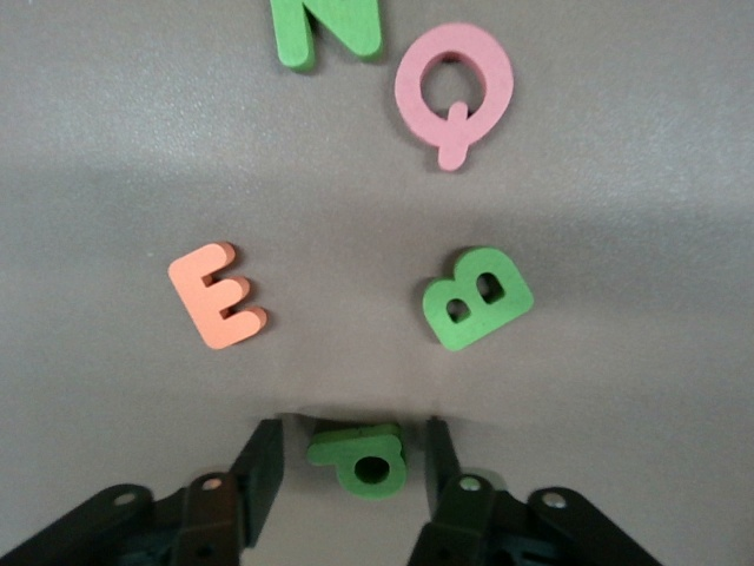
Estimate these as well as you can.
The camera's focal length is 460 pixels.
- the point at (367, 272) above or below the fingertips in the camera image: above
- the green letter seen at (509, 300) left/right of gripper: right
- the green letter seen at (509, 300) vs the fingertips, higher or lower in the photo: higher
